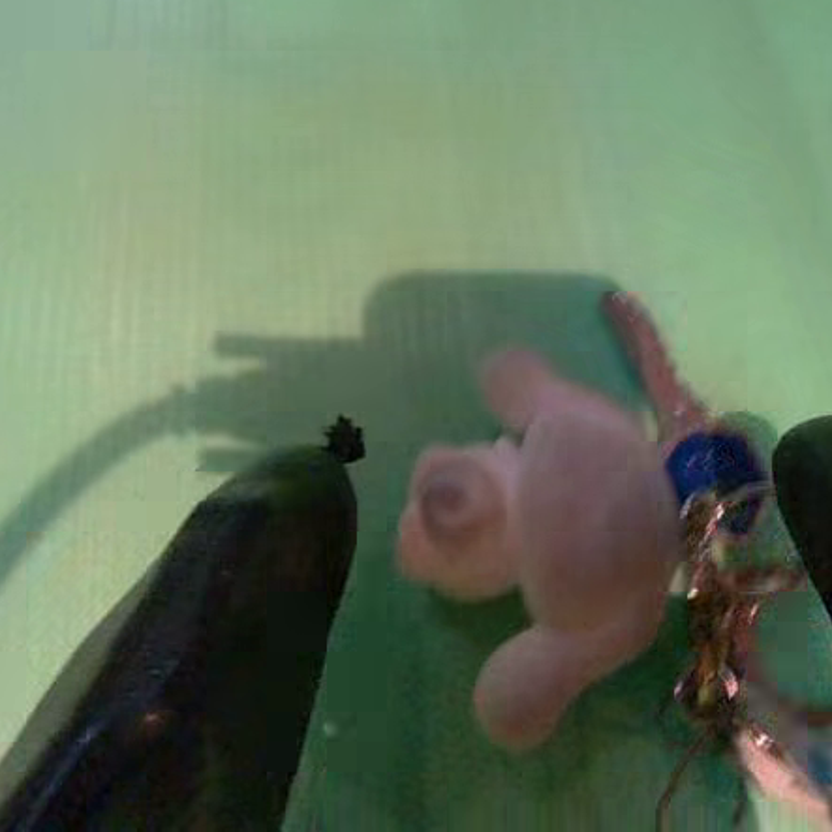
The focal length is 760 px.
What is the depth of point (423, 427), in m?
0.130
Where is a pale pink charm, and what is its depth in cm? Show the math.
Position in the image: (564, 513)
Edge pixels: (416, 472), (652, 640)
Span in the image = √((652 - 416)² + (640 - 472)²) = 290 px
Actual span ≈ 4.3 cm
Depth = focal length × actual span / span in the image = 760 × 4.3 / 290 = 11.3 cm
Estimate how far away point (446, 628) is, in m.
0.113
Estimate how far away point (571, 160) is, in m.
0.151
